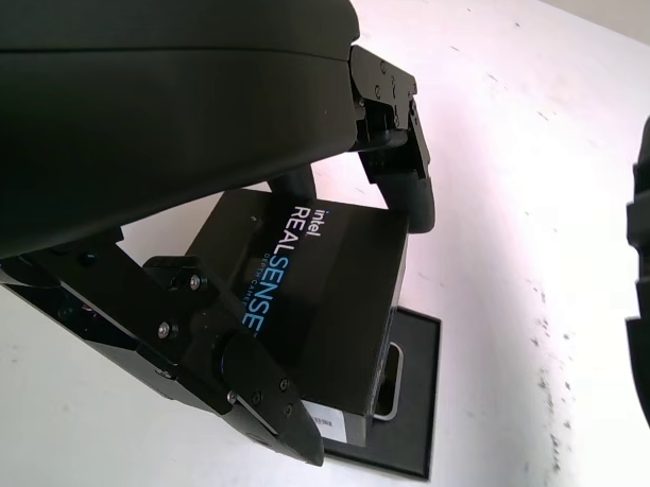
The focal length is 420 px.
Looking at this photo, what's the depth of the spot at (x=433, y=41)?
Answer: About 43.1 cm
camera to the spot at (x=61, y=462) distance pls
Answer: About 20.8 cm
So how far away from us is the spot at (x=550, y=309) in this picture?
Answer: About 33.4 cm
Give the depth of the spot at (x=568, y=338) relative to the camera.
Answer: About 32.8 cm
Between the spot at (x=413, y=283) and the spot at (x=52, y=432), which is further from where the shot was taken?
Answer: The spot at (x=413, y=283)
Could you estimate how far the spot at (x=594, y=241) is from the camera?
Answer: About 37.4 cm
